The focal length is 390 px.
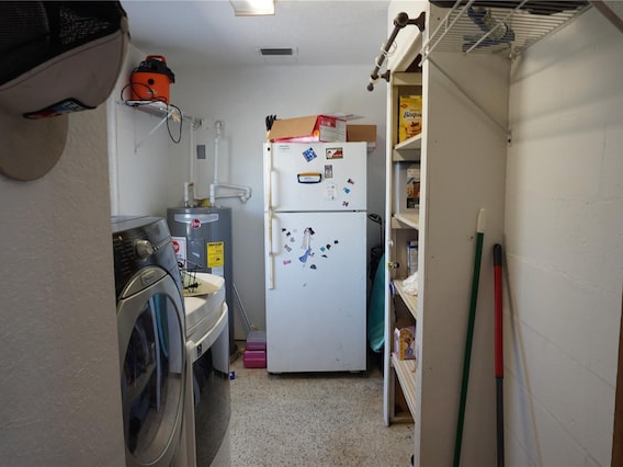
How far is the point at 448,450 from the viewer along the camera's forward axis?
1459 millimetres

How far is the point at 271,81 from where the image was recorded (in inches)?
127

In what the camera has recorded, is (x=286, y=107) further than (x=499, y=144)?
Yes

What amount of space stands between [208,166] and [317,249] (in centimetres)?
127

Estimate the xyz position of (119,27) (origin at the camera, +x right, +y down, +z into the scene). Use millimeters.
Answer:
(-194, -207, 392)

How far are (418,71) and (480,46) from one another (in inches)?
33.6

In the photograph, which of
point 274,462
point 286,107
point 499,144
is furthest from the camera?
point 286,107

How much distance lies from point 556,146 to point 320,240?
5.83 feet

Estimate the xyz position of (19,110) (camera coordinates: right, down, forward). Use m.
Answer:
(-0.31, -0.13, 0.41)

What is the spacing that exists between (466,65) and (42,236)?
132 cm

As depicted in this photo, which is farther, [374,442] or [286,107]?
[286,107]

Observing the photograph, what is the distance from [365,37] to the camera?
2615 mm

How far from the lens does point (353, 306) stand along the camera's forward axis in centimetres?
279

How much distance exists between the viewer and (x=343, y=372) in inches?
115

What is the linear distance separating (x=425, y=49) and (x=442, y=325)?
94cm

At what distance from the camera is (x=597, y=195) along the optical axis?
37.5 inches

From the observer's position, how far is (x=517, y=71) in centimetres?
128

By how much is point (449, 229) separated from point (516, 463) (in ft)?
2.70

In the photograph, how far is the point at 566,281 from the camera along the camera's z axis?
1.07 meters

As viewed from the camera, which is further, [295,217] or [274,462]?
[295,217]

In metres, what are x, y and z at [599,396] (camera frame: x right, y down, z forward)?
(0.70, 0.39, 0.95)

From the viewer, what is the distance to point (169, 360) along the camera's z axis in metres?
1.08

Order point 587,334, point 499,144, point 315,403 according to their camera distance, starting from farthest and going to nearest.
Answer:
point 315,403 → point 499,144 → point 587,334
